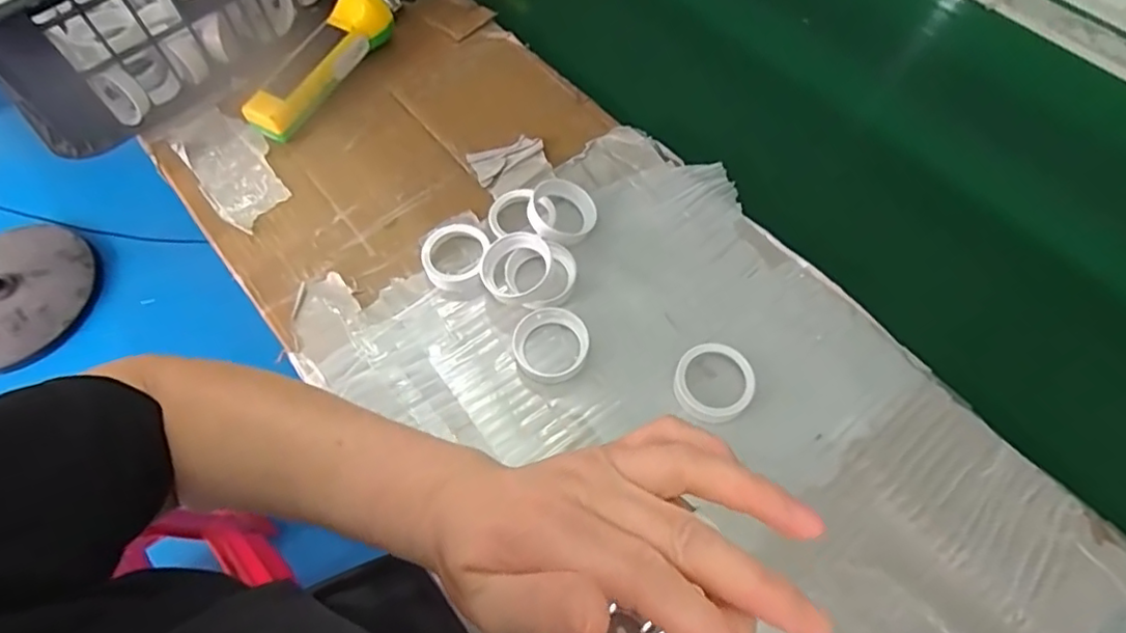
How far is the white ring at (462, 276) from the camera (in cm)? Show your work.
Edges: (455, 222), (455, 294)
Actual size ≈ 5.5 cm
Size in pixels = 294 - 222 = 72 px
Focal length ≈ 620 px
Depth = focal length * actual size / size in pixels = 620 * 5.5 / 72 = 47.4 cm
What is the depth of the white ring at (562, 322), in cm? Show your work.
Edges: (511, 345), (589, 345)
Actual size ≈ 5.6 cm
Size in pixels = 589 - 511 = 78 px
Depth = focal length * actual size / size in pixels = 620 * 5.6 / 78 = 44.5 cm
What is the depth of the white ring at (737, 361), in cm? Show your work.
Edges: (673, 383), (756, 383)
Actual size ≈ 5.7 cm
Size in pixels = 756 - 673 = 83 px
Depth = focal length * actual size / size in pixels = 620 * 5.7 / 83 = 42.6 cm
